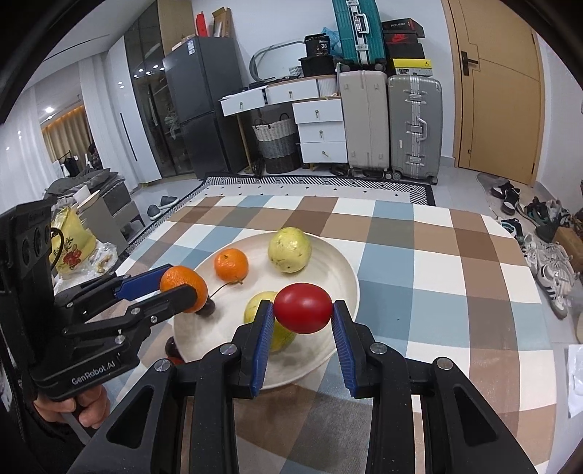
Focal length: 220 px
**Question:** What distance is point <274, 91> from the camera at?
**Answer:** Depth: 1.398 metres.

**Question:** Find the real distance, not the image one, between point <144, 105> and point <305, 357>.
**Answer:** Estimated: 3.412 metres.

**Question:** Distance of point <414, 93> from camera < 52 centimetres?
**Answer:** no

